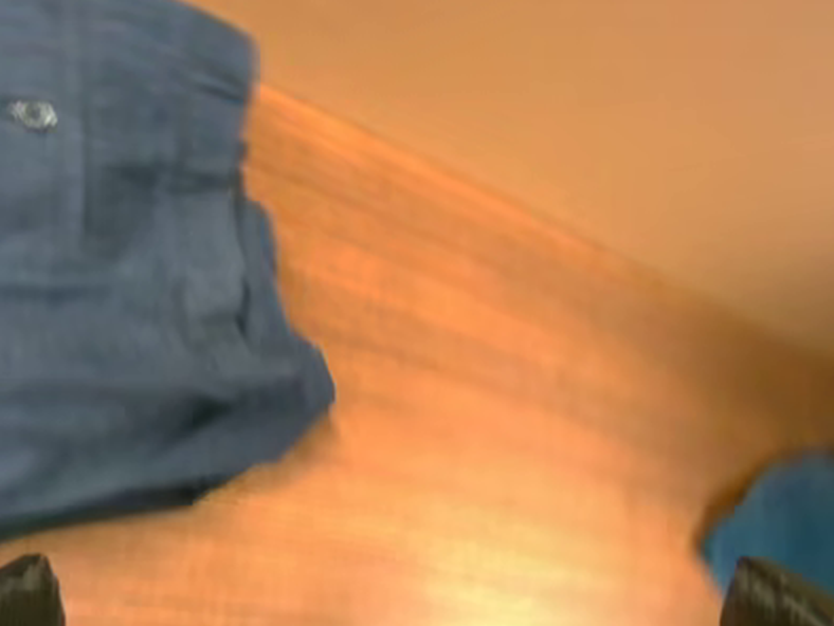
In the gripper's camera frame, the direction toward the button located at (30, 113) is up.
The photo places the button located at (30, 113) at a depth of 31.1 centimetres.
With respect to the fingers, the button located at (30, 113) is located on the left.
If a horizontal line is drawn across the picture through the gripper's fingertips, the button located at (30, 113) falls above it.
